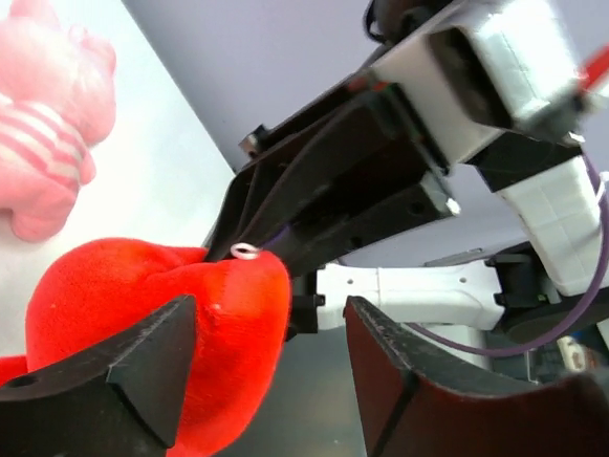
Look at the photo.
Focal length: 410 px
### Would the hand remain short of the pink plush toy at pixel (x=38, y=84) following a 29 centimetres forward move along its axis? Return a boolean.
False

### whats the distance gripper tips -> the striped torso
I need it in centimetres.
25.6

### Which side of the fingers is the pink plush toy on, and how far over (centimetres)?
18.7 to the left

